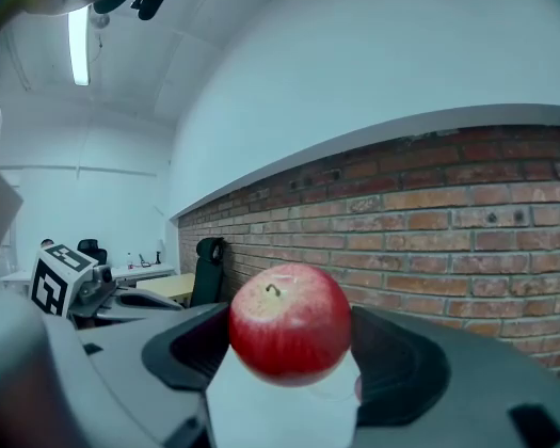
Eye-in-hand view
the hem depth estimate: not in this picture
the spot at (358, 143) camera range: 15.7 inches
